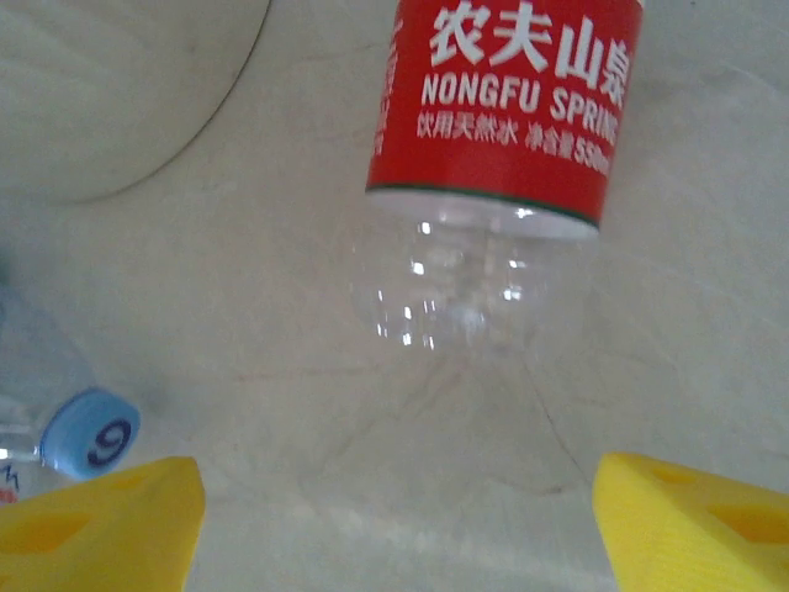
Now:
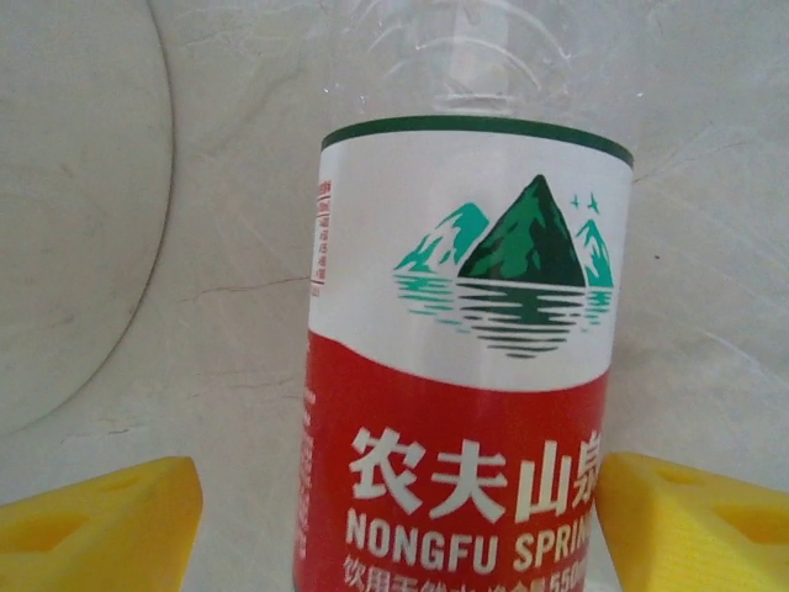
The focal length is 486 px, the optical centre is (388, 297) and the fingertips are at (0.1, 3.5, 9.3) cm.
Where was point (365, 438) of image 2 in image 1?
[444, 15]
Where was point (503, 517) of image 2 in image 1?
[546, 69]
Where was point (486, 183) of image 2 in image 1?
out of view
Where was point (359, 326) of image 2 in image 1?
out of view
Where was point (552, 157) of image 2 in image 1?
out of view
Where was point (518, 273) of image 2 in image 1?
out of view
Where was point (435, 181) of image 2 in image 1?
out of view
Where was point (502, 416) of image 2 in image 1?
out of view
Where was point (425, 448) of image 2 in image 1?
[490, 10]
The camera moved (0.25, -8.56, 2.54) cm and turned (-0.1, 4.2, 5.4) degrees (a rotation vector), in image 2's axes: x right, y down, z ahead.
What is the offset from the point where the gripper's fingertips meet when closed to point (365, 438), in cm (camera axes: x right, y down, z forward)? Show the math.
Same point in image 1: (444, 15)
Lens distortion: small
Without the rotation = (444, 15) rotated by (0.1, -4.2, -5.4) degrees = (382, 13)
Parallax in y = 13 - 438 = -425 px
Pixels from centre = 13 - 297 = -284 px
Depth = (focal length · move down - pixels from centre · move ahead) / parallax = (486 · (-8.56) - (-284) · 2.54) / (-425) = (-4160.16 - (-721.36)) / (-425) = -3438.8 / (-425) = 8.1 cm
Right of the camera = (x - centre x) · depth / focal length = (365 - 388) · 8.1 / 486 = -0.4 cm
Down from the camera = (y - centre y) · depth / focal length = (438 - 297) · 8.1 / 486 = 2.3 cm
Offset = (right, down, depth) - fingertips = (-0.4, 2.3, 8.1) - (0.1, 3.5, 9.3) = (-0.5, -1.2, -1.2) cm
Between the fingers? maybe
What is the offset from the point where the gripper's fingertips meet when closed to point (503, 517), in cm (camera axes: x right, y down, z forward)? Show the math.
Same point in image 1: (546, 69)
Lens distortion: small
Without the rotation = (546, 69) rotated by (0.1, -4.2, -5.4) degrees = (486, 60)
Parallax in y = 60 - 517 = -457 px
Pixels from centre = 60 - 297 = -237 px
Depth = (focal length · move down - pixels from centre · move ahead) / parallax = (486 · (-8.56) - (-237) · 2.54) / (-457) = (-4160.16 - (-601.98)) / (-457) = -3558.18 / (-457) = 7.8 cm
Right of the camera = (x - centre x) · depth / focal length = (503 - 388) · 7.8 / 486 = 1.8 cm
Down from the camera = (y - centre y) · depth / focal length = (517 - 297) · 7.8 / 486 = 3.5 cm
Offset = (right, down, depth) - fingertips = (1.8, 3.5, 7.8) - (0.1, 3.5, 9.3) = (1.7, 0.0, -1.5) cm
Between the fingers? yes
